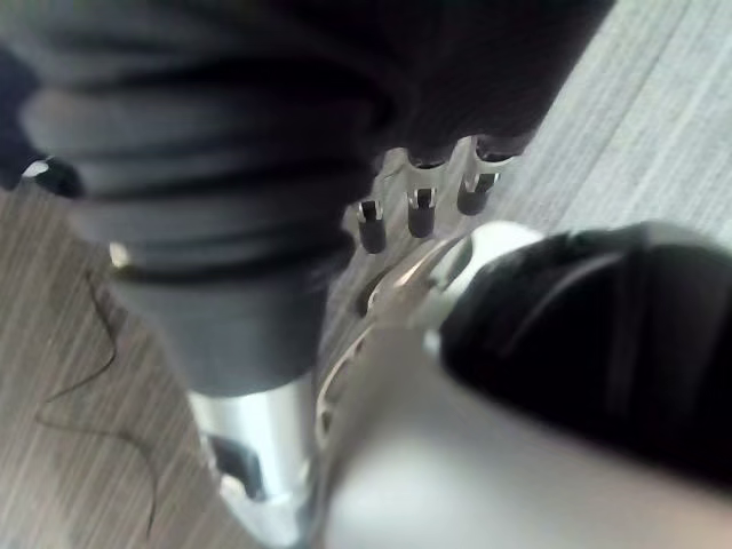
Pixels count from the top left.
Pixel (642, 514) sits 5.8 cm from the camera.
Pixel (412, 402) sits 8.1 cm from the camera.
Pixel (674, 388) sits 7.8 cm from the camera.
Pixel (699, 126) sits 54.5 cm from the camera.
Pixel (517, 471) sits 6.5 cm from the camera.
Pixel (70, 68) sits 4.1 cm from the camera.
